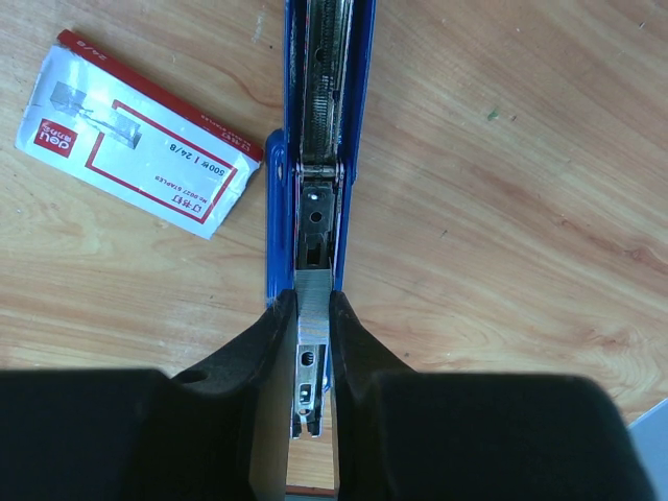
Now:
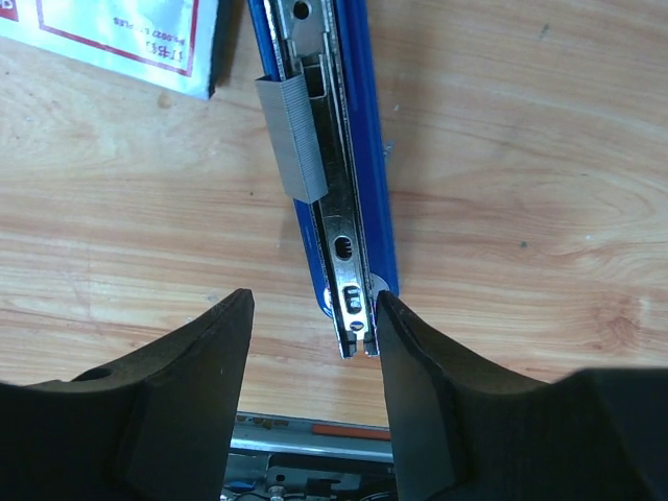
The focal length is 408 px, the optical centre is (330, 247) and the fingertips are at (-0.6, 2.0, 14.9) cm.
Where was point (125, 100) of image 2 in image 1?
[124, 215]
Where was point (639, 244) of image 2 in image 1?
[477, 361]
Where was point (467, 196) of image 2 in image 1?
[375, 320]
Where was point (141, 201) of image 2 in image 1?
[107, 290]
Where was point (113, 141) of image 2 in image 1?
[98, 241]
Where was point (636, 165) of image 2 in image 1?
[483, 314]
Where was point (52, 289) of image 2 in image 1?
out of view
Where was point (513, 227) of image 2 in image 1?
[402, 342]
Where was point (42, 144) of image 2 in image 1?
[23, 232]
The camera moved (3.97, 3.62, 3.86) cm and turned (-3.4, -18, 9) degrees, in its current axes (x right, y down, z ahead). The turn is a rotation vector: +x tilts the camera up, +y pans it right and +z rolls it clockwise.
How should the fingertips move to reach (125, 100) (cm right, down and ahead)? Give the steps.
Same point in image 1: (124, 215)
Lens distortion: small
Without the rotation = (124, 215) rotated by (3.4, 18, -9) degrees = (262, 215)
Disparity in x = 262 − 125 = 137 px
Pixels from centre = 262 − 330 = -68 px
Depth = (focal length × move right − pixels from centre × move ahead) ÷ disparity = (408 × 3.97 − (-68) × 3.86) ÷ 137 = (1619.76 − (-262.48)) ÷ 137 = 1882.24 ÷ 137 = 13.7 cm
Right of the camera = (x − centre x) × depth ÷ focal length = (125 − 330) × 13.7 ÷ 408 = -6.9 cm
Down from the camera = (y − centre y) × depth ÷ focal length = (100 − 247) × 13.7 ÷ 408 = -4.9 cm
From the fingertips = (right, down, depth) − fingertips = (-6.9, -4.9, 13.7) − (-0.6, 2.0, 14.9) = (-6.3, -6.9, -1.2) cm
Between the fingers? no
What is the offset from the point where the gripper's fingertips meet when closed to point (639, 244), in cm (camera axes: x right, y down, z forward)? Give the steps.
Same point in image 1: (477, 361)
Lens distortion: small
Without the rotation = (477, 361) rotated by (3.4, 18, -9) degrees = (661, 315)
Disparity in y = 315 − 244 = 71 px
Pixels from centre = 315 − 247 = 68 px
Depth = (focal length × move down − pixels from centre × move ahead) ÷ disparity = (408 × 3.62 − 68 × 3.86) ÷ 71 = (1476.96 − 262.48) ÷ 71 = 1214.48 ÷ 71 = 17.1 cm
Right of the camera ≈ 13.1 cm
Down from the camera ≈ -0.1 cm
From the fingertips = (right, down, depth) − fingertips = (13.1, -0.1, 17.1) − (-0.6, 2.0, 14.9) = (13.7, -2.1, 2.2) cm
Between the fingers? no
